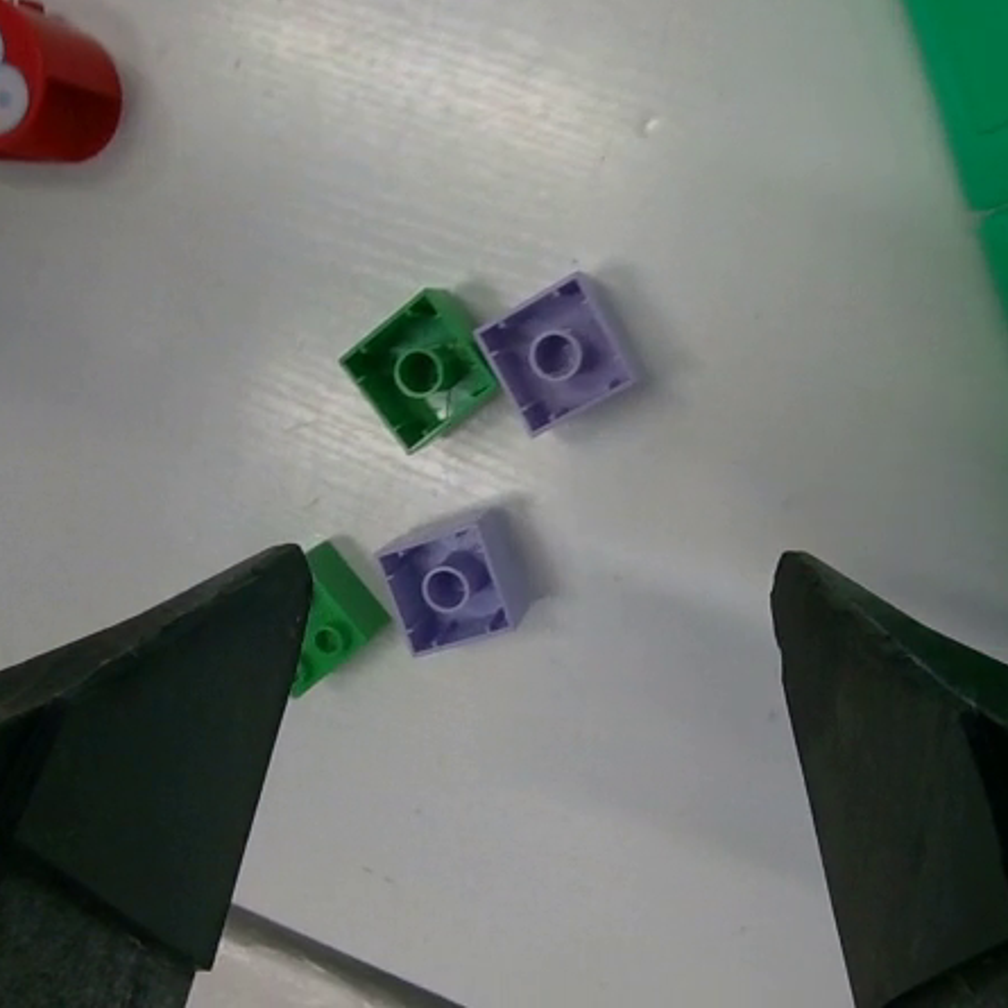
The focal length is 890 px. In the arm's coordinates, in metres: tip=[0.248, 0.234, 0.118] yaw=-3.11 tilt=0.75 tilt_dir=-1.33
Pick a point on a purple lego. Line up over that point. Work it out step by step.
Purple lego: pixel (558, 352)
Going straight down, the gripper lands at: (625, 473)
Gap right in the image: about -0.016 m
Gap up in the image: about 0.034 m
Image right, in the arm's axes = (cos(yaw), sin(yaw)) = (cos(-3.11), sin(-3.11)) = (-1.000, -0.032)
Image up, in the arm's axes = (-sin(yaw), cos(yaw)) = (0.032, -1.000)
Move = gap right * image right + gap up * image up = -0.016 * (-1.000, -0.032) + 0.034 * (0.032, -1.000) = (0.017, -0.033) m
Target = tip + move = (0.248, 0.234) + (0.017, -0.033) = (0.265, 0.201) m
Distance to move = sqrt(0.017^2 + (-0.033)^2) = 0.037 m
Already lined up (within 0.02 m)? 0.037 >= 0.02, so no
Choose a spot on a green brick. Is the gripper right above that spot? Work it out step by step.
Green brick: pixel (347, 617)
Going straight down, the gripper lands at: (625, 473)
Gap right in the image: about -0.078 m
Gap up in the image: about -0.042 m
Image right, in the arm's axes = (cos(yaw), sin(yaw)) = (cos(-3.11), sin(-3.11)) = (-1.000, -0.032)
Image up, in the arm's axes = (-sin(yaw), cos(yaw)) = (0.032, -1.000)
Move = gap right * image right + gap up * image up = -0.078 * (-1.000, -0.032) + (-0.042) * (0.032, -1.000) = (0.077, 0.044) m
Target = tip + move = (0.248, 0.234) + (0.077, 0.044) = (0.325, 0.278) m
Distance to move = sqrt(0.077^2 + 0.044^2) = 0.089 m
Lined up (within 0.02 m)? 0.089 >= 0.02, so no
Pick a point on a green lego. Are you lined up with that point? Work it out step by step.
Green lego: pixel (417, 368)
Going straight down, the gripper lands at: (625, 473)
Gap right in the image: about -0.056 m
Gap up in the image: about 0.030 m
Image right, in the arm's axes = (cos(yaw), sin(yaw)) = (cos(-3.11), sin(-3.11)) = (-1.000, -0.032)
Image up, in the arm's axes = (-sin(yaw), cos(yaw)) = (0.032, -1.000)
Move = gap right * image right + gap up * image up = -0.056 * (-1.000, -0.032) + 0.030 * (0.032, -1.000) = (0.057, -0.028) m
Target = tip + move = (0.248, 0.234) + (0.057, -0.028) = (0.305, 0.206) m
Distance to move = sqrt(0.057^2 + (-0.028)^2) = 0.064 m
Lined up (within 0.02 m)? 0.064 >= 0.02, so no
